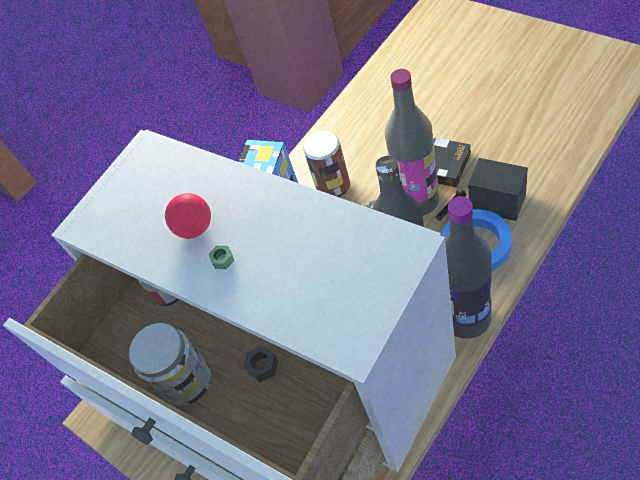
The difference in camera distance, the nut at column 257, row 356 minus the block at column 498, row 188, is -21.0 cm.
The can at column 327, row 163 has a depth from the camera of 120.8 cm.
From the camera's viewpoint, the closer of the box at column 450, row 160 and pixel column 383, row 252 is pixel column 383, row 252.
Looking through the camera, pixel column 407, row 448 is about 99.9 cm away.
